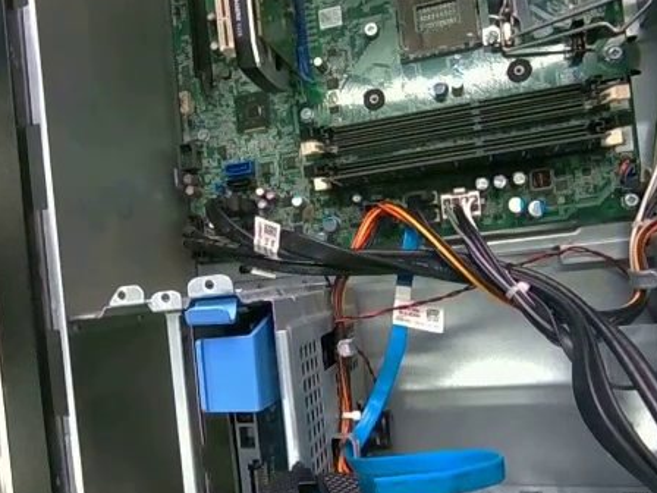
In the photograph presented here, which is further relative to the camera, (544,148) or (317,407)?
(544,148)

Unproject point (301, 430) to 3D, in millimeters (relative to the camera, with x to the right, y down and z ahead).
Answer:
(-10, 68, 212)

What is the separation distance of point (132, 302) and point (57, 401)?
0.046 m

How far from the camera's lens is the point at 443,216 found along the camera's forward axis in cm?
30.0

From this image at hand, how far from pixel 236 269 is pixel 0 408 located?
0.742 ft

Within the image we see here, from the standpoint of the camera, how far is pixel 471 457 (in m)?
0.193

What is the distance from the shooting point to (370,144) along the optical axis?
325mm

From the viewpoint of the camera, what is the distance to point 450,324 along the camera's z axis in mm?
336

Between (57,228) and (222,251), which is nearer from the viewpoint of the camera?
(57,228)

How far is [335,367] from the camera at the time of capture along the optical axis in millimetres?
273

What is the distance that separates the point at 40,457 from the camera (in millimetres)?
198

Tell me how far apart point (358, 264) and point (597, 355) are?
10.3 centimetres

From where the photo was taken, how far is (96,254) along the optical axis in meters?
0.235

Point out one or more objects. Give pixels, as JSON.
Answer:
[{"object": "looped flat blue data cable", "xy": [430, 471]}]

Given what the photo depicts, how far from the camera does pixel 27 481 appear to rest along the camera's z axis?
0.199 meters

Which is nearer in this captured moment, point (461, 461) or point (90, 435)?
point (461, 461)

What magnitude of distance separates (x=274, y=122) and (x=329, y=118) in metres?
0.033

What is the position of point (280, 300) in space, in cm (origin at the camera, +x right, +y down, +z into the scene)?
(-1.8, 2.0, 21.7)
